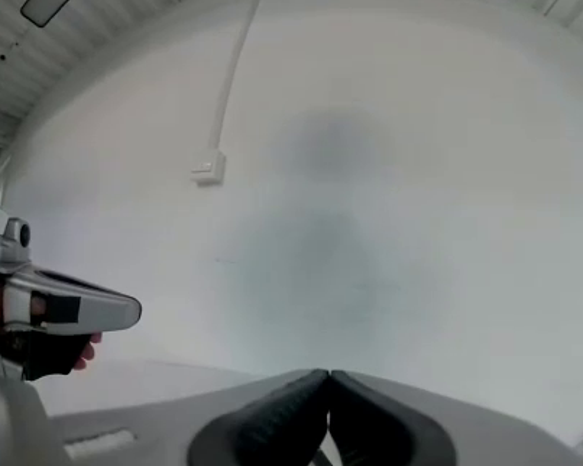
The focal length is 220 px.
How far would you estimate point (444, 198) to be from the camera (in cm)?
49.1

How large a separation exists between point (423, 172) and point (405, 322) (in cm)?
40.1

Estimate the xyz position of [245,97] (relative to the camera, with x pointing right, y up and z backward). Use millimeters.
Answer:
(-159, 439, -672)

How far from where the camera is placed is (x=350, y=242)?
0.53m

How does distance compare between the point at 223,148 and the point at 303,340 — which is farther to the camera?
the point at 223,148

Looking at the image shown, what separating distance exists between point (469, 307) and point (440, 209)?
0.28 meters

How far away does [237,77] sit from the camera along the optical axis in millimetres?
695

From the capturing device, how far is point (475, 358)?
0.40m

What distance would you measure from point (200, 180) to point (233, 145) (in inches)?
5.58

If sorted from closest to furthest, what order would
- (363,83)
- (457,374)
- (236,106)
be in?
(457,374) < (363,83) < (236,106)

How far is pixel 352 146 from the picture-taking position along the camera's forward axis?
569 mm

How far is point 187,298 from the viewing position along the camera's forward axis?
0.62 metres

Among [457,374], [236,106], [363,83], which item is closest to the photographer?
[457,374]

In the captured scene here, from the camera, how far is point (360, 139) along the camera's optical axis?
567 millimetres

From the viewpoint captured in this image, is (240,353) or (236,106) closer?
(240,353)

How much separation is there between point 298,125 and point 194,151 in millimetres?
338

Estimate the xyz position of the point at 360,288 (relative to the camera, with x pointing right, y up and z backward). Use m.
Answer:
(0.171, -0.138, -0.509)

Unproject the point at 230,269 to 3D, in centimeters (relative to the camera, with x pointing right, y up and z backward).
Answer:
(-16.9, -9.9, -59.7)

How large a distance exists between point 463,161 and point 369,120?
292mm

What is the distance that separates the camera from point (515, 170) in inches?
17.62

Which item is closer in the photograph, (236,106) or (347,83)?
(347,83)

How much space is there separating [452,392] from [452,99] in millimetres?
887

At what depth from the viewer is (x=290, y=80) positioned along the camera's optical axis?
64.8 centimetres
